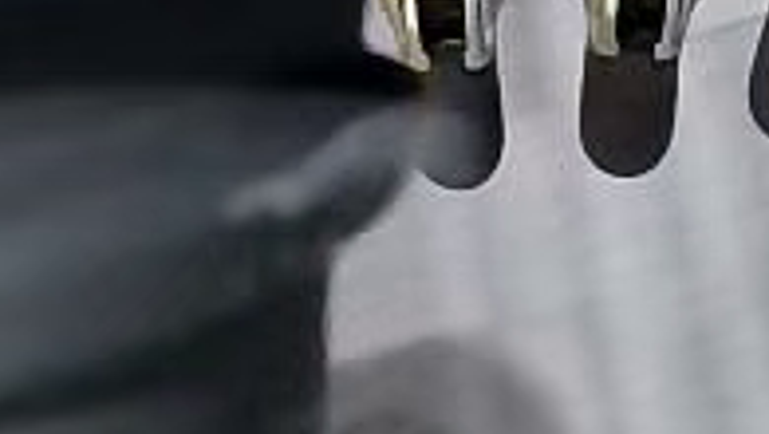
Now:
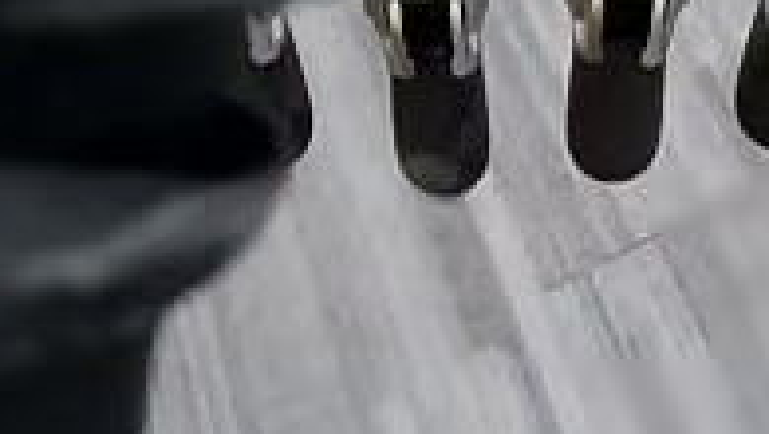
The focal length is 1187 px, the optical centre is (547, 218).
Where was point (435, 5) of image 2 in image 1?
on the gripper
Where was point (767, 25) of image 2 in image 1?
on the gripper
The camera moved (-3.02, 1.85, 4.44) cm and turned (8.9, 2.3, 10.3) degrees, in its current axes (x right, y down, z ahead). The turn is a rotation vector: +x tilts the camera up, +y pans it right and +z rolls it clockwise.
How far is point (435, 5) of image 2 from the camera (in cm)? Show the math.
Match in image 1: it moves with the camera, so can't triangulate
Depth by eye ≈ 13.5 cm
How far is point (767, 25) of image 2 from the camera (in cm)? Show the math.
Match in image 1: it moves with the camera, so can't triangulate
Depth by eye ≈ 15.5 cm
